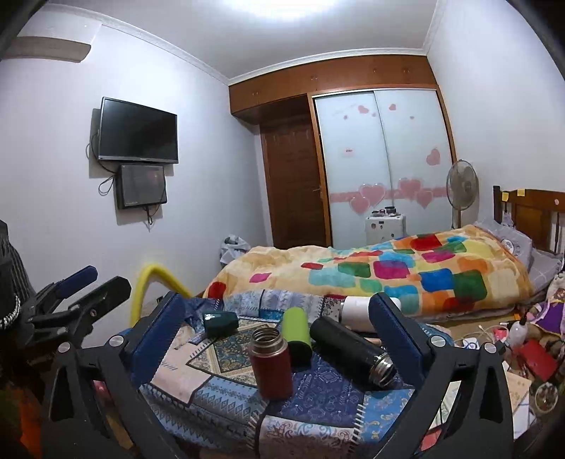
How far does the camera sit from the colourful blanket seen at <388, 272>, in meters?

0.822 m, roughly.

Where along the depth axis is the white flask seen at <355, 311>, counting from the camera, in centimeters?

The camera is 43.4 cm from the white flask seen at <355, 311>.

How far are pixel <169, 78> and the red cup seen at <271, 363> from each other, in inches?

Around 86.4 in.

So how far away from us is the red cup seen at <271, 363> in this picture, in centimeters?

I'd say 26.8 cm.

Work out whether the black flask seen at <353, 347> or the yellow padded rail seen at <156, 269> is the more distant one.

The yellow padded rail sits farther back.

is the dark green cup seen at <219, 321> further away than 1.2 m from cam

no

